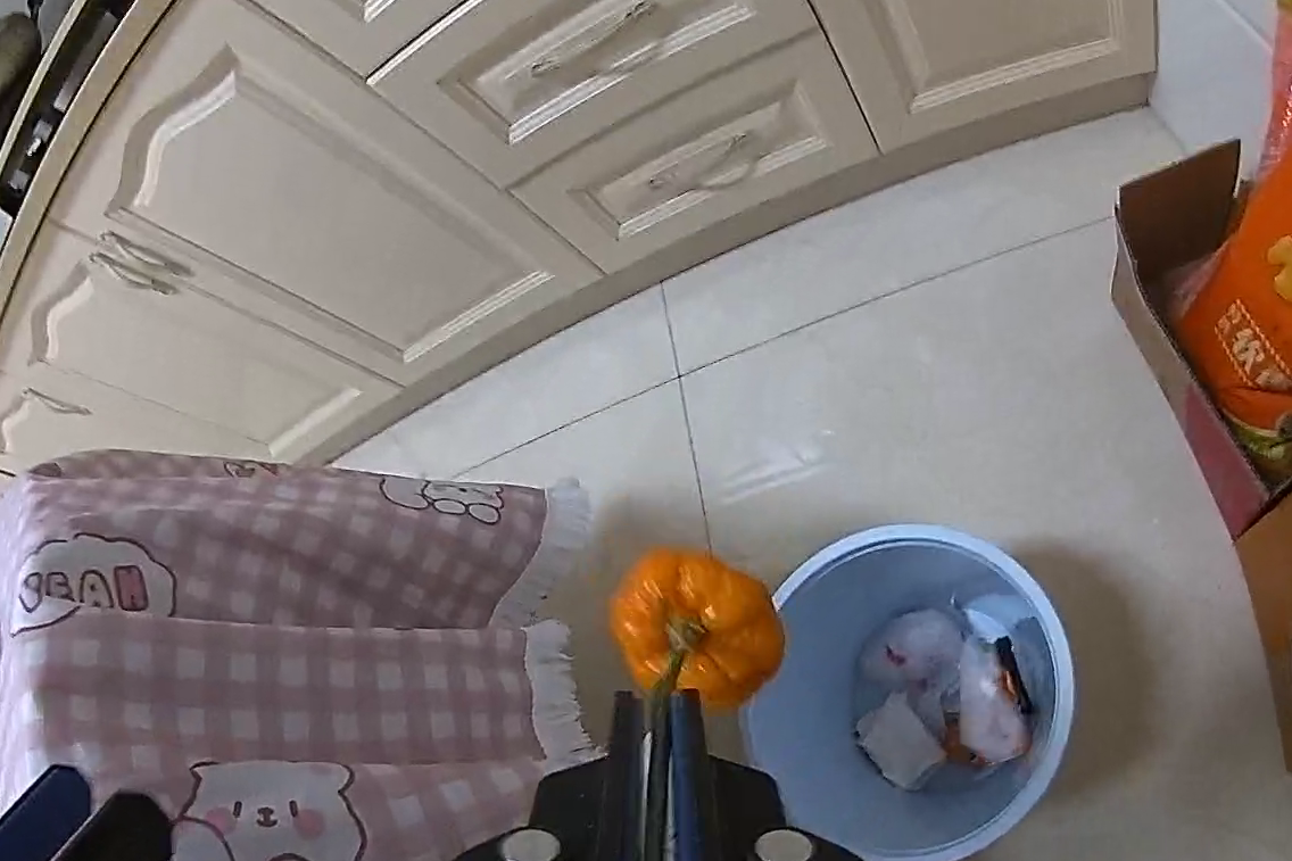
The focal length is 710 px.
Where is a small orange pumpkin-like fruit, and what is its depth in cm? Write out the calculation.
Pixel: (685, 606)
Endpoints: (611, 603), (784, 648)
Span in the image = sqrt((784 - 611)^2 + (648 - 603)^2) = 179 px
Real span: about 3.8 cm
Distance = focal length * real span / span in the image = 710 * 3.8 / 179 = 15.1 cm
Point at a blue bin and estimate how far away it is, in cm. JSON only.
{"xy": [855, 586], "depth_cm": 55.7}
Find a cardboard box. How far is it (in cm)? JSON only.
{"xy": [1177, 216], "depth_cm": 50.7}
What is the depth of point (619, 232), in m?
0.850
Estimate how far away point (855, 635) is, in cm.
64.7
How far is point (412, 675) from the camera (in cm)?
31.7
